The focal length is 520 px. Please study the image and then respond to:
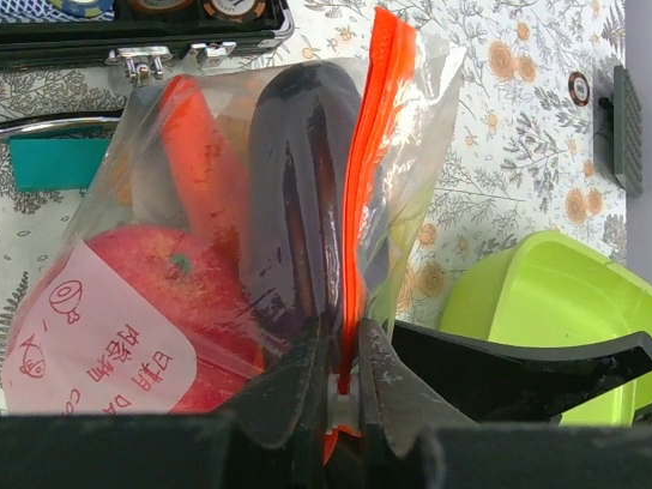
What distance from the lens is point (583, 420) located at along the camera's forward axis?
53.5 cm

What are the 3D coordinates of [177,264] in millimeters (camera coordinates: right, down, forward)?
(-47, 6, 165)

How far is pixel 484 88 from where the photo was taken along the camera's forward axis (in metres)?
0.497

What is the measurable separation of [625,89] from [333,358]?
0.623 meters

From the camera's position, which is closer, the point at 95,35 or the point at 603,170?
the point at 95,35

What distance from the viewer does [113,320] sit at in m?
0.160

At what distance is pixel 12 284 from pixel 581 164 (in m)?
0.561

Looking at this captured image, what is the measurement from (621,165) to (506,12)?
22.5 centimetres

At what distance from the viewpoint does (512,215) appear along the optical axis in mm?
503

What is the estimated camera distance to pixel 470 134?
0.479 m

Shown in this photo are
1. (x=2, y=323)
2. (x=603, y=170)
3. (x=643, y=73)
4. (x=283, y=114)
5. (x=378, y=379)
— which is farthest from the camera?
(x=643, y=73)

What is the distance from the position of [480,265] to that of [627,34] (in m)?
0.503

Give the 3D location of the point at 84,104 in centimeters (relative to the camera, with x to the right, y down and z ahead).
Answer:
(-13.7, -7.9, 30.1)

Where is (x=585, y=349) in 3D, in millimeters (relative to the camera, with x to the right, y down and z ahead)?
(102, 41, 196)

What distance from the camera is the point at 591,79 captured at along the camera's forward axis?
0.608 metres

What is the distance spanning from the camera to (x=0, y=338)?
0.885 ft

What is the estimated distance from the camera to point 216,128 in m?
0.167

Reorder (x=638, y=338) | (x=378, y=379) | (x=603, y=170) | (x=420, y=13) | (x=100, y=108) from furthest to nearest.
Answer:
(x=603, y=170)
(x=420, y=13)
(x=100, y=108)
(x=638, y=338)
(x=378, y=379)

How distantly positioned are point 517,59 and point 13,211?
1.556ft

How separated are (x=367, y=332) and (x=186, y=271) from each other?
0.067m

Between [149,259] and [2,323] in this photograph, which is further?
[2,323]

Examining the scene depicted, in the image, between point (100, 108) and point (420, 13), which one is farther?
point (420, 13)

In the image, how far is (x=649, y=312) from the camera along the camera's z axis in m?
0.515
